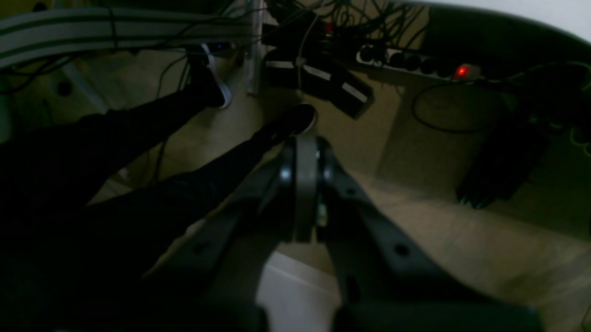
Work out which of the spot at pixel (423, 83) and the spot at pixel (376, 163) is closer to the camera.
spot at pixel (423, 83)
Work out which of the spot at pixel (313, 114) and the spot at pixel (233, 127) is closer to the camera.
spot at pixel (313, 114)
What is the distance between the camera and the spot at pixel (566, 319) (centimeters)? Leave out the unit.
85.7
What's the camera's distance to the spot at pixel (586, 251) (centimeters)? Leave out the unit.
76.4
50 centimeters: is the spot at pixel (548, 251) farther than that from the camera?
Yes.
